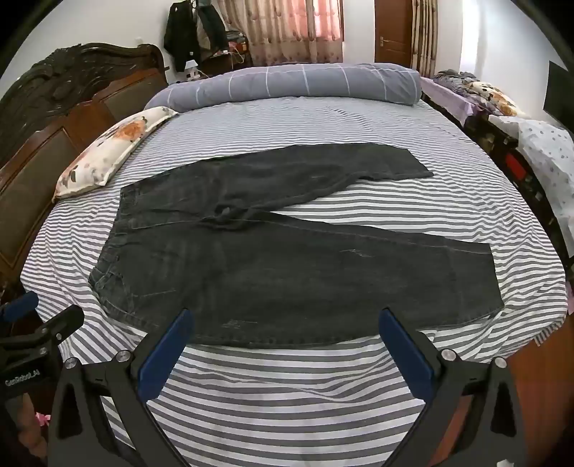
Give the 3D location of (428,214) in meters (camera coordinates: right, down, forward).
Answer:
(0.305, -0.062, 0.395)

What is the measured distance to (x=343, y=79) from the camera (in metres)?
0.85

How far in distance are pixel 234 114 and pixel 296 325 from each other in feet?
2.87

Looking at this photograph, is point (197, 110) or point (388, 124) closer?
point (388, 124)

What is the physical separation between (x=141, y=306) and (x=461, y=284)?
0.57 metres

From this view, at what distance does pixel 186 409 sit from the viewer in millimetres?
217

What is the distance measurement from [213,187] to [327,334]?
1.281 ft

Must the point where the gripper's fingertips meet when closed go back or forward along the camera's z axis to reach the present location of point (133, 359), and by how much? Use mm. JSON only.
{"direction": "back", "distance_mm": 70}

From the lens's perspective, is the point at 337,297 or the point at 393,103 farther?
the point at 393,103

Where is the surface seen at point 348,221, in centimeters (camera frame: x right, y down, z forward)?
(11.8, -4.1, 40.0)

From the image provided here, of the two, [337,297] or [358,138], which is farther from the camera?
[358,138]

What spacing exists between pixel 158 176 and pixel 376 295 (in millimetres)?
605

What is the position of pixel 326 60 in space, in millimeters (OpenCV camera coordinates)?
(659, -2902, 2551)

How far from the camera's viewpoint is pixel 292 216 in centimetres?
41.6

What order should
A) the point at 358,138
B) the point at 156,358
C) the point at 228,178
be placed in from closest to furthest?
the point at 156,358, the point at 228,178, the point at 358,138

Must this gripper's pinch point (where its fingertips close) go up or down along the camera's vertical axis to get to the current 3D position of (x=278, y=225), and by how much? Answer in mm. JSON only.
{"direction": "up", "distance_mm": 70}

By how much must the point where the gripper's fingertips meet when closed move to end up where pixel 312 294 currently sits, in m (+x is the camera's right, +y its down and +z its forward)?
(0.041, 0.041, 0.196)

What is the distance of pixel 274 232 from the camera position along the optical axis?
392 mm

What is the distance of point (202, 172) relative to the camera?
514 mm

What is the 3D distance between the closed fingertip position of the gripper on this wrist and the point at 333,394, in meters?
0.19

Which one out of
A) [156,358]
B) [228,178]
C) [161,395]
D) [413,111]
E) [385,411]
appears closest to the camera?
[156,358]

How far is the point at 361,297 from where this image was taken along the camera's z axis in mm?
316

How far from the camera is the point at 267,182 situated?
0.48 meters

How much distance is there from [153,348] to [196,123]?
3.266 feet

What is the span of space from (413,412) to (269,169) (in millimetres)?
537

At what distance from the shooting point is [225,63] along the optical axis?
6.600 feet

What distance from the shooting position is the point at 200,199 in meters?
0.46
